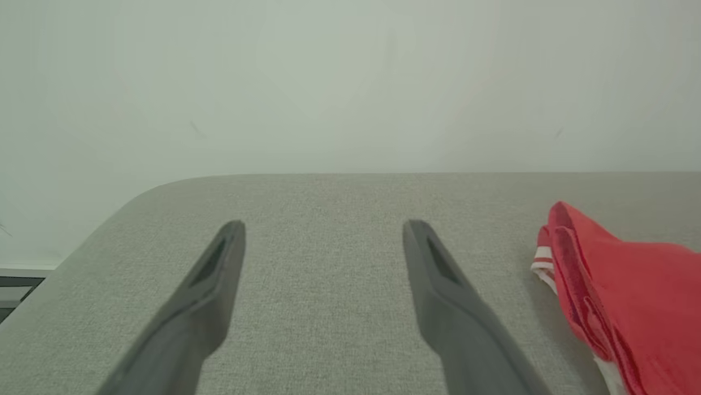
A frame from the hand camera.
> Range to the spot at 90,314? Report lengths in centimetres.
The spot at 90,314 sits about 29.8 centimetres away.
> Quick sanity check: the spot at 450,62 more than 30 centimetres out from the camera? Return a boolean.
true
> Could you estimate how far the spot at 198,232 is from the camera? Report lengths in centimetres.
It's 39.4 centimetres away.
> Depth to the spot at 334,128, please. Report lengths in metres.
I'd estimate 0.665 metres.
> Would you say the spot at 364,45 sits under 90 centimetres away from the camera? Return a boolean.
true
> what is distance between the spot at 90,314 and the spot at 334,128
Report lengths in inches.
My estimate is 18.2 inches.
